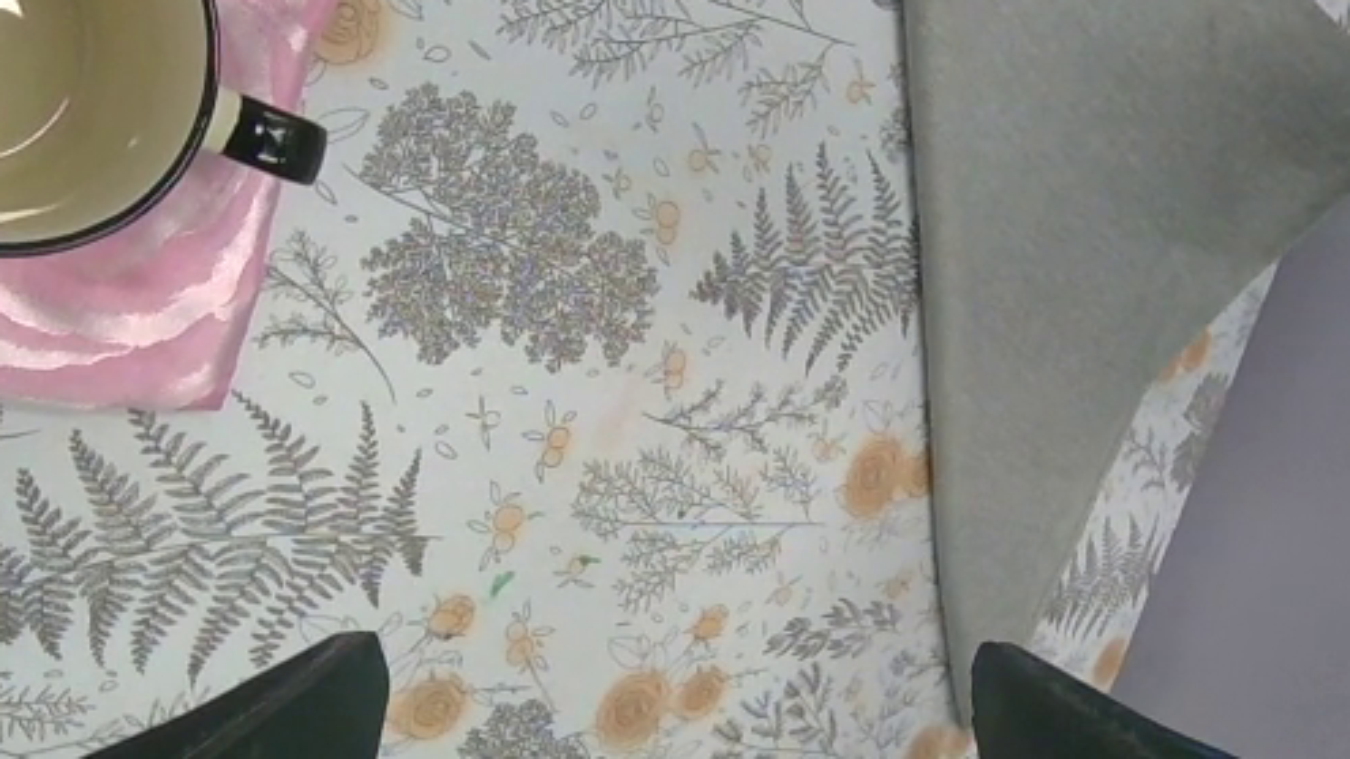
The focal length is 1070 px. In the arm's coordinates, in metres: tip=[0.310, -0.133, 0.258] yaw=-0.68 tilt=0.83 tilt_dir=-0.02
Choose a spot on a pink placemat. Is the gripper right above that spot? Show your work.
Pink placemat: pixel (134, 316)
Going straight down, the gripper lands at: (173, 358)
Gap right in the image ≈ -0.009 m
Gap up in the image ≈ 0.014 m
Image right, in the arm's axes = (cos(yaw), sin(yaw)) = (cos(-0.68), sin(-0.68)) = (0.778, -0.629)
Image up, in the arm's axes = (-sin(yaw), cos(yaw)) = (0.629, 0.778)
Move = gap right × image right + gap up × image up = -0.009 × (0.778, -0.629) + 0.014 × (0.629, 0.778) = (0.002, 0.017) m
Goal = tip + move = (0.310, -0.133) + (0.002, 0.017) = (0.312, -0.116) m
Length of the move = √(0.002² + 0.017²) = 0.017 m
Lined up (within 0.02 m)? 0.017 < 0.02, so yes
